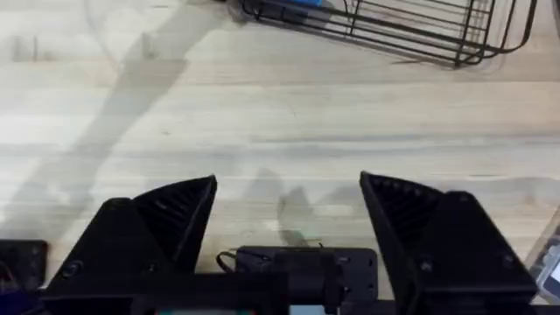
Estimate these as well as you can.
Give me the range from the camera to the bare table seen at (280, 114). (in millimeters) Somewhere near 489 millimeters.
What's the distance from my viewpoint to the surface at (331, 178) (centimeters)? About 47.2 centimeters from the camera.
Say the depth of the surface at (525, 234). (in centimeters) Estimated at 44.3 centimeters.
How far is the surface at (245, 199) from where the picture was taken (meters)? Looks like 0.478 meters.
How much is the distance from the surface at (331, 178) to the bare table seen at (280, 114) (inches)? About 4.9 inches, straight-line.
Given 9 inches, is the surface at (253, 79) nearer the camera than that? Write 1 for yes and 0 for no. 0
